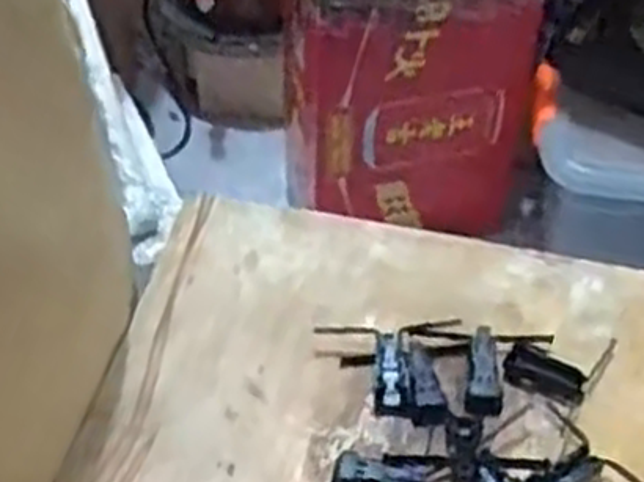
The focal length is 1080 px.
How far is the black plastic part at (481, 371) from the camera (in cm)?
61.7
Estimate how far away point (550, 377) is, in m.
0.622
